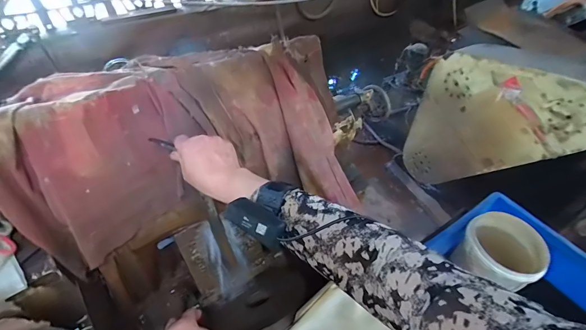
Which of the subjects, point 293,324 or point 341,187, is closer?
point 293,324

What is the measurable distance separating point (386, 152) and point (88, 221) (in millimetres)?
1909

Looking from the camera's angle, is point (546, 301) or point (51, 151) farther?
point (546, 301)

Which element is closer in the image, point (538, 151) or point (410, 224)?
point (538, 151)

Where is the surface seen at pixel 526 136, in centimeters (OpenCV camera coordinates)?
(85.2, -10.3, 118.6)

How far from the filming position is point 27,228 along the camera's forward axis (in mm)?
488

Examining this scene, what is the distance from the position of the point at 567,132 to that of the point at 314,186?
0.999 meters

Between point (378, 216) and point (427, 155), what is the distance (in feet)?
1.374

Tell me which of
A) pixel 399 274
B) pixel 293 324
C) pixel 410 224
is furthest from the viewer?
pixel 410 224

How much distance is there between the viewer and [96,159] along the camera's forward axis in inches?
19.05

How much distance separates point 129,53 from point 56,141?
2.161m

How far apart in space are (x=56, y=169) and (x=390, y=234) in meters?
0.455

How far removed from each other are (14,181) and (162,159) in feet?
0.644

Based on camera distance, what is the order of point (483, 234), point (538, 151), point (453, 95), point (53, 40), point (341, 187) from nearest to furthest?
point (341, 187) → point (483, 234) → point (538, 151) → point (453, 95) → point (53, 40)

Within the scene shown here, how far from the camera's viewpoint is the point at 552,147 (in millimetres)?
1150

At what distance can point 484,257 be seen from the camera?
684 millimetres

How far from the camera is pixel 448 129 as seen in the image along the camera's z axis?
1446 mm

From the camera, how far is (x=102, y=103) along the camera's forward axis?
1.602 feet

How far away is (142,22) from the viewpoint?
2.239 metres

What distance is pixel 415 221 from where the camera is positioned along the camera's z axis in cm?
173.6

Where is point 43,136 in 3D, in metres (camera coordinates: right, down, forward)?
(-0.345, -0.040, 0.450)

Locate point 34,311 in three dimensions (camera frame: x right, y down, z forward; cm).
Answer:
(-41.5, 23.5, 52.2)

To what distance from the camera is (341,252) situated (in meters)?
0.341
